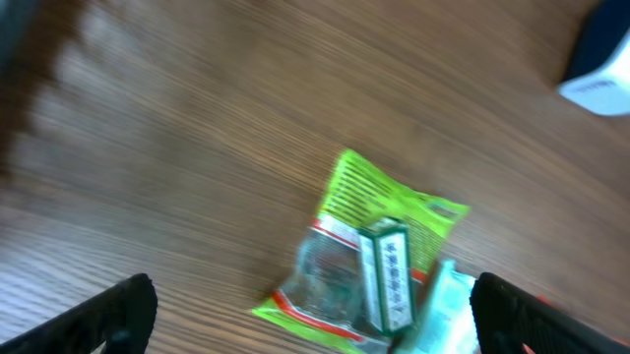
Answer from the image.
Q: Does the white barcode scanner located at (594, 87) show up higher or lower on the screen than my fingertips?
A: The white barcode scanner located at (594, 87) is higher in the photo.
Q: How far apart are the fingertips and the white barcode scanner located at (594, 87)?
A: I estimate 38.0 cm.
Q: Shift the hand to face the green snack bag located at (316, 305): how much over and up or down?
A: That's 0.1 cm right and 13.5 cm down.
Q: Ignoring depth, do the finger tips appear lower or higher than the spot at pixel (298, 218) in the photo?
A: In the photo, the finger tips appear lower than the spot at pixel (298, 218).
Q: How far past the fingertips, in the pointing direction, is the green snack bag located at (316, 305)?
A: Approximately 11.7 cm.
